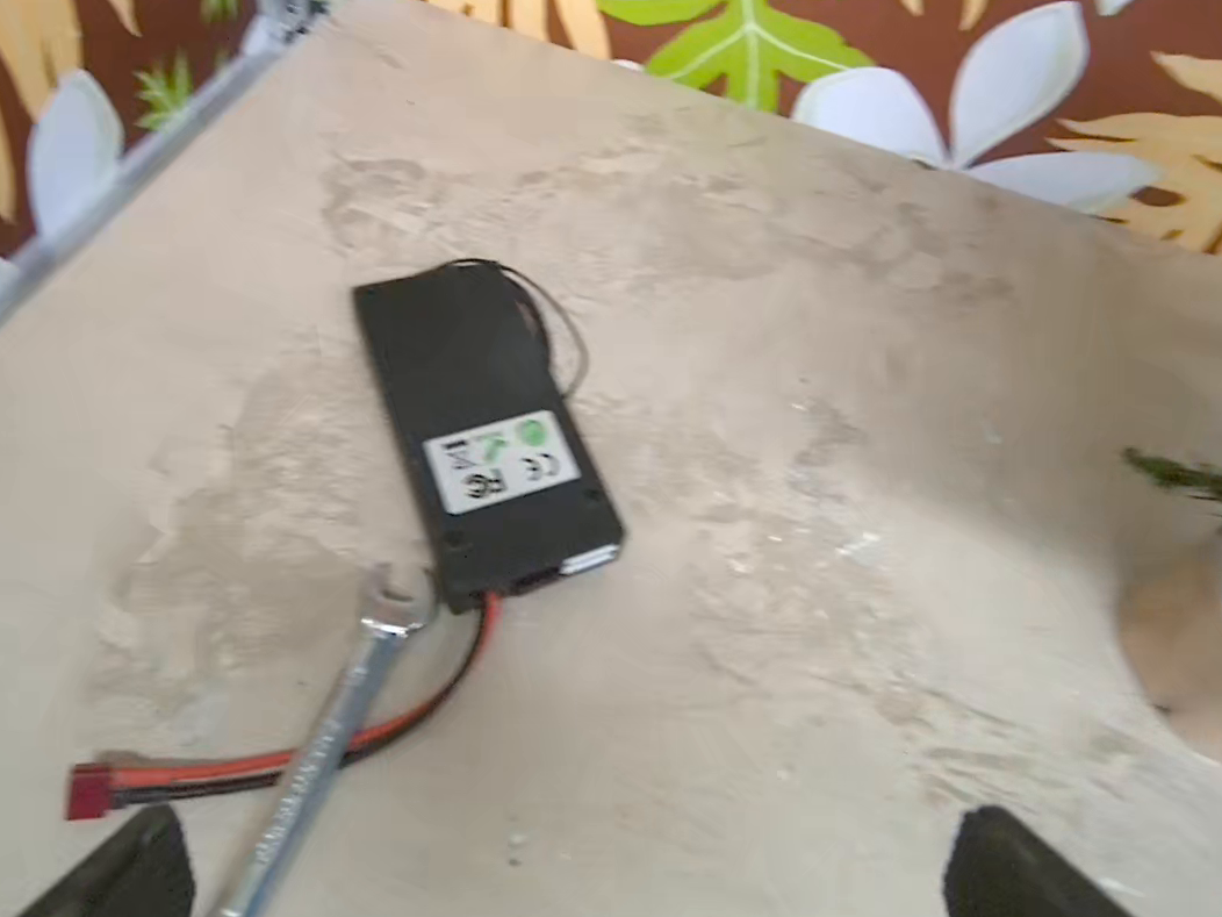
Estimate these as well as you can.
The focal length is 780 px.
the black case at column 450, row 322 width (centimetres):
6.5
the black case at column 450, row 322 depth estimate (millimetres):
326
